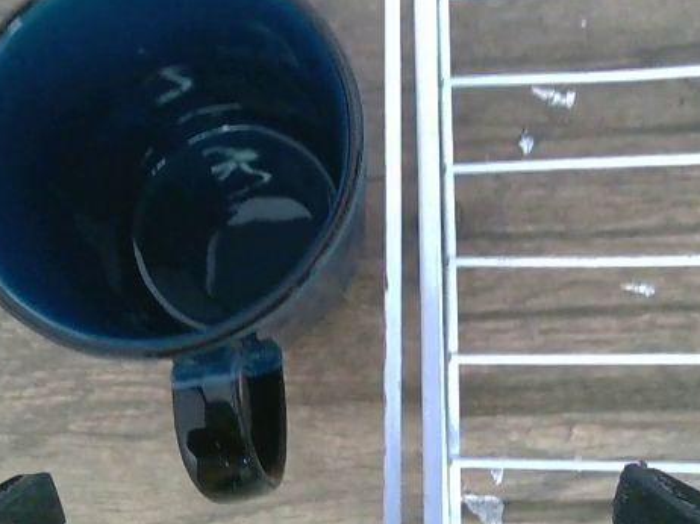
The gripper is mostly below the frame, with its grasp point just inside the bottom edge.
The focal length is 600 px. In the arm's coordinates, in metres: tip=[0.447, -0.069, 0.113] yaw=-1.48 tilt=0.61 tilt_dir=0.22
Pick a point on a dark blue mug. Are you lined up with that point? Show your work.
Dark blue mug: pixel (156, 143)
Spot straight below the gripper: (364, 450)
Error right in the image ≈ -0.064 m
Error up in the image ≈ 0.099 m
Image right, in the arm's axes = (cos(yaw), sin(yaw)) = (cos(-1.48), sin(-1.48)) = (0.091, -0.996)
Image up, in the arm's axes = (-sin(yaw), cos(yaw)) = (0.996, 0.091)
Move = error right × image right + error up × image up = -0.064 × (0.091, -0.996) + 0.099 × (0.996, 0.091) = (0.093, 0.073) m
New position = tip + move = (0.447, -0.069) + (0.093, 0.073) = (0.540, 0.004) m
Length of the move = √(0.093² + 0.073²) = 0.118 m
Lined up (within 0.02 m)? 0.118 ≥ 0.02, so no
